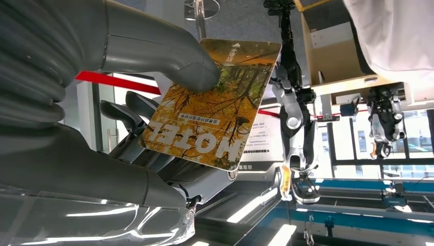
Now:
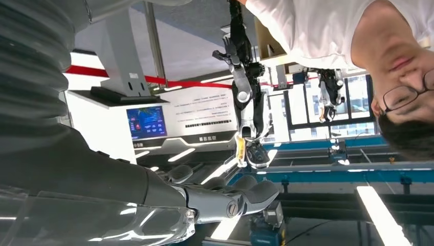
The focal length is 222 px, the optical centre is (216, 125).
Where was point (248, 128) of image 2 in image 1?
[298, 158]
